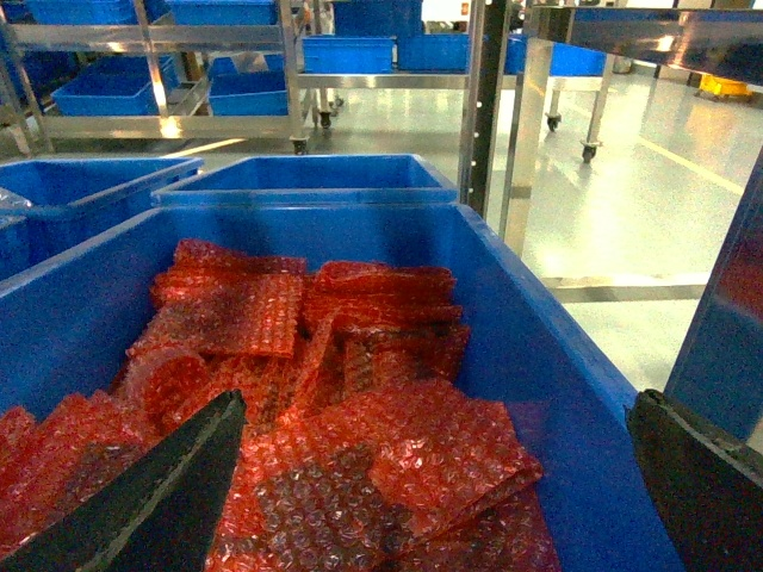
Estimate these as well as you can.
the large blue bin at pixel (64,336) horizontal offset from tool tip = 25cm left
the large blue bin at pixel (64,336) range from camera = 34cm
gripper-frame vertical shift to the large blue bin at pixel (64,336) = 13cm down
